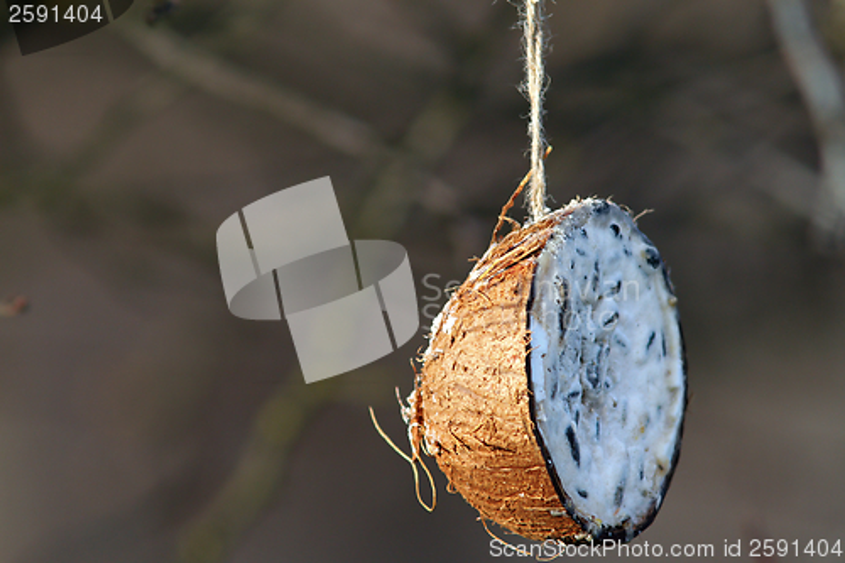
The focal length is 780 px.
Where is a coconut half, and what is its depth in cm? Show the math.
Location: (558, 379)
Edge pixels: (538, 538), (578, 203)
Size in the image = sqrt((578 - 538)**2 + (538 - 203)**2) = 337 px
Physical size ~ 11.0 cm
Distance = focal length * physical size / size in the image = 780 * 11.0 / 337 = 25.5 cm
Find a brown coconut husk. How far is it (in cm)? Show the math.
Location: (490, 393)
Edge pixels: (487, 251), (501, 524)
Size in the image = sqrt((501 - 487)**2 + (524 - 251)**2) = 273 px
Physical size ~ 8.7 cm
Distance = focal length * physical size / size in the image = 780 * 8.7 / 273 = 24.9 cm
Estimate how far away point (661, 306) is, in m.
0.288
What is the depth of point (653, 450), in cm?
28.3
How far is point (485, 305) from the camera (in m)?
0.248
